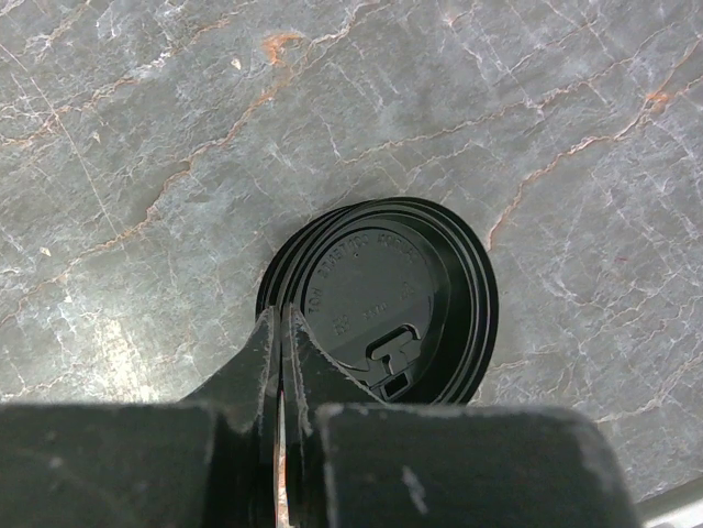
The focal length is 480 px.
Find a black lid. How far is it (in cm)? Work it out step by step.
Location: (381, 270)
Edges: (305, 226), (489, 356)
Size in the image = sqrt((489 - 305)^2 + (356 - 226)^2) = 225 px
True size ≈ 9.6 cm
Depth = focal length * true size / size in the image = 480 * 9.6 / 225 = 20.5 cm
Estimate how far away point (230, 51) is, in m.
0.218
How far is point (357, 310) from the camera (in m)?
0.202
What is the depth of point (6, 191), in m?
0.217
